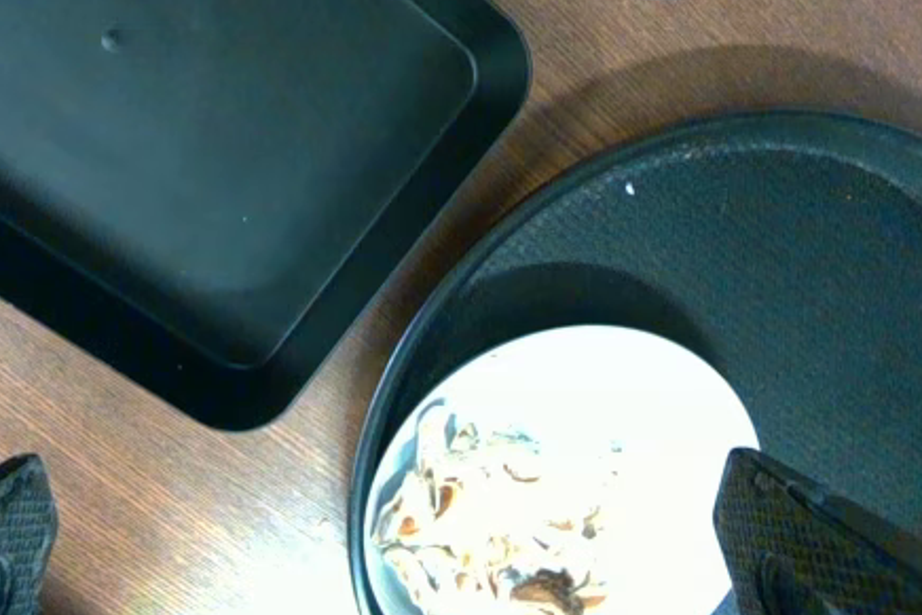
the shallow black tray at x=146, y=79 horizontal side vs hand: left
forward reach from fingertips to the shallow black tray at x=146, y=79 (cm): 20
